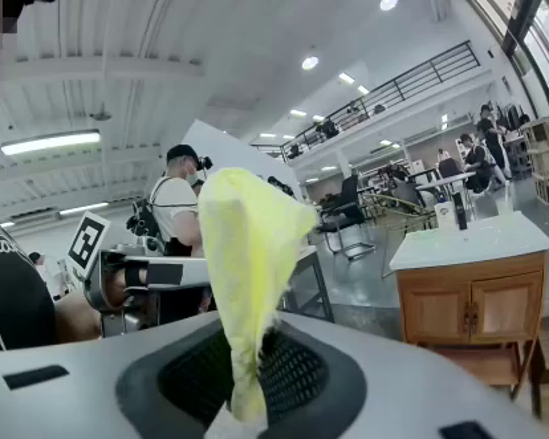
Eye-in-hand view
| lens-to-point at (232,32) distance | 1.4 m |
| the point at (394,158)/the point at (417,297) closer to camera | the point at (417,297) |
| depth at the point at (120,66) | 1.1 m |
